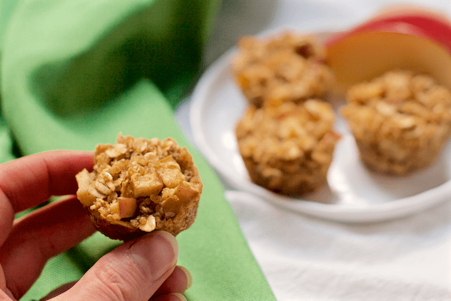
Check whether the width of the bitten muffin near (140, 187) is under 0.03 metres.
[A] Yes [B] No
[B] No
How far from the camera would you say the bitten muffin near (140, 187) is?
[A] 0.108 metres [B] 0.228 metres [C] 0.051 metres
[B] 0.228 metres
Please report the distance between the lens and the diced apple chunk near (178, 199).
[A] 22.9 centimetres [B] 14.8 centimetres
[A] 22.9 centimetres
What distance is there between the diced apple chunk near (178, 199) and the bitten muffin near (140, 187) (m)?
0.014 metres.
